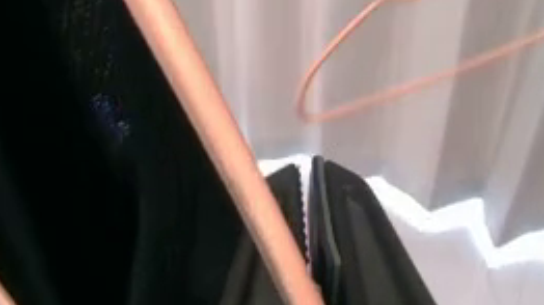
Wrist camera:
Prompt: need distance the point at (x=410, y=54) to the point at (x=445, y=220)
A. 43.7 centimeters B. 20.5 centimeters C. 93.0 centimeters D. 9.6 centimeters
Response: A

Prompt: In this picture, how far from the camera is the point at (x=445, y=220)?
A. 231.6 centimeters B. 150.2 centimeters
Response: B

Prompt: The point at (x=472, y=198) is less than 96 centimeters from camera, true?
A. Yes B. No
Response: B

